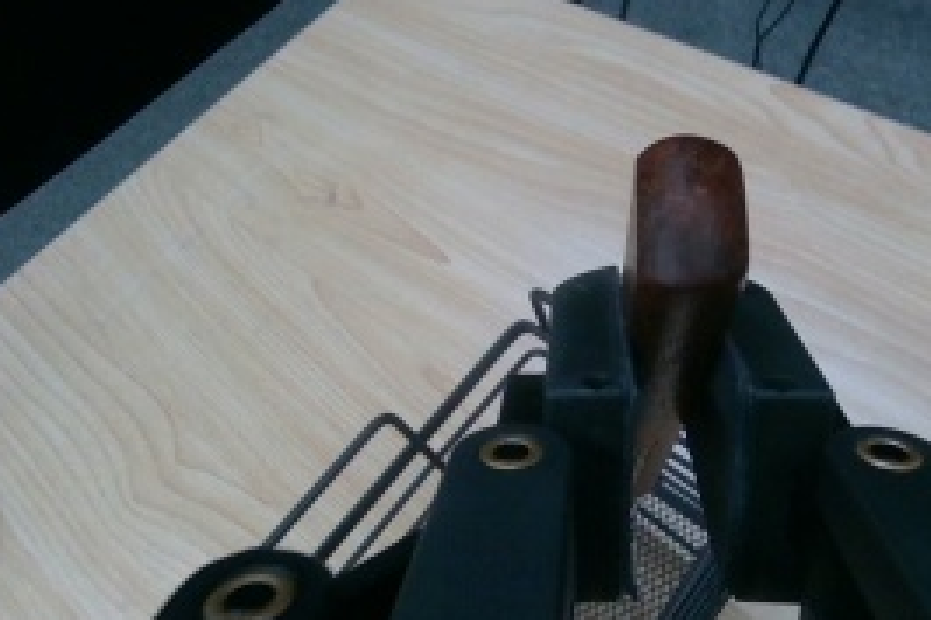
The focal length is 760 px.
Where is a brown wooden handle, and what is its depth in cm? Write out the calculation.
Position in the image: (687, 236)
Edge pixels: (628, 317), (729, 317)
Apparent size = 729 - 628 = 101 px
True size ~ 1.1 cm
Distance from the camera = focal length * true size / apparent size = 760 * 1.1 / 101 = 8.3 cm
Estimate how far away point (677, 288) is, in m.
0.079
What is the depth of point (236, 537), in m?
0.342
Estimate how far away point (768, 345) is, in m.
0.086
